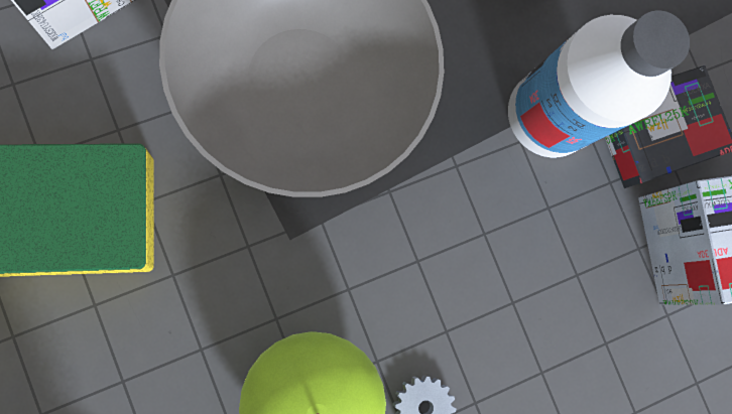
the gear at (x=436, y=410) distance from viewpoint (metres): 0.441
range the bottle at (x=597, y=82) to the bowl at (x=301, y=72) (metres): 0.187
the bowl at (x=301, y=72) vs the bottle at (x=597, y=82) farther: bowl
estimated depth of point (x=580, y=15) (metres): 0.503
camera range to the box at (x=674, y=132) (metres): 0.472
